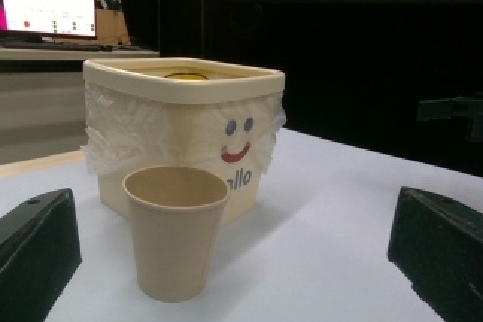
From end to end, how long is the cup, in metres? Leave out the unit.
0.096
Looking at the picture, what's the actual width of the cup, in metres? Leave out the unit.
0.057
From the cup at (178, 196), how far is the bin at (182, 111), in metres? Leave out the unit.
0.067
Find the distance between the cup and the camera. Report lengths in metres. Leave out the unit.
0.258
